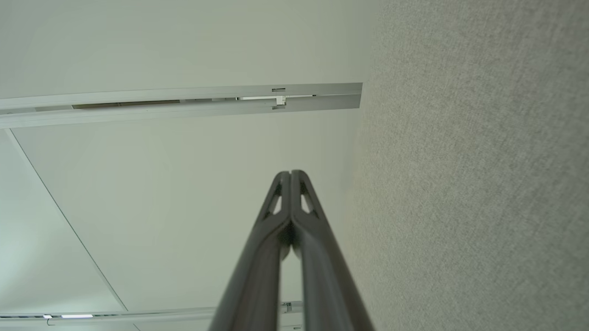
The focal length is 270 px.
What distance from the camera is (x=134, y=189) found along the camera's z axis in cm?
85.1

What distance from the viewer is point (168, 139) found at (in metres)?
0.766

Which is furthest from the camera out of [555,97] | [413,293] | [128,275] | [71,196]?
[128,275]

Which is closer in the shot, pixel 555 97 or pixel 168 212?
pixel 555 97

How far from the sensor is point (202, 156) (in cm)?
80.8

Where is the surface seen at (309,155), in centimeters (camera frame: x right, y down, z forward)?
(4.6, -3.0, 83.7)

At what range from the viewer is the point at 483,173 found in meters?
0.172

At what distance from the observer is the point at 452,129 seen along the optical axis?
197mm

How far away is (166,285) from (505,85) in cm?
132.5

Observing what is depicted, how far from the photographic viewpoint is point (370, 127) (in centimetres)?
36.4

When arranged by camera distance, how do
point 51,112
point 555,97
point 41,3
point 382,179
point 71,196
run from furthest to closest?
point 71,196, point 51,112, point 41,3, point 382,179, point 555,97

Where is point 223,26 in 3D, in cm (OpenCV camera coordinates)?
(-16.5, -32.4, 61.1)

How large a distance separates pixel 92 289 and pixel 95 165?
0.685 meters

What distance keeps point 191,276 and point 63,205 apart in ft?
1.782

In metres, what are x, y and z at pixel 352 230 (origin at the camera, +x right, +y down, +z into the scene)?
(0.099, 0.112, 0.475)

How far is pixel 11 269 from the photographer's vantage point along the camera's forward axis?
102.4cm

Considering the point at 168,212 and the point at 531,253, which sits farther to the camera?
the point at 168,212

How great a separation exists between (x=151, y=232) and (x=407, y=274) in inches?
37.19

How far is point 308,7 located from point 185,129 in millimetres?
455

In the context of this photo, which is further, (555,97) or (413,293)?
(413,293)

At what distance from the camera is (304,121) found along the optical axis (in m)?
0.769

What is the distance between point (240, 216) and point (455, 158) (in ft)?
2.763

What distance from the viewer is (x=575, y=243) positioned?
123 mm
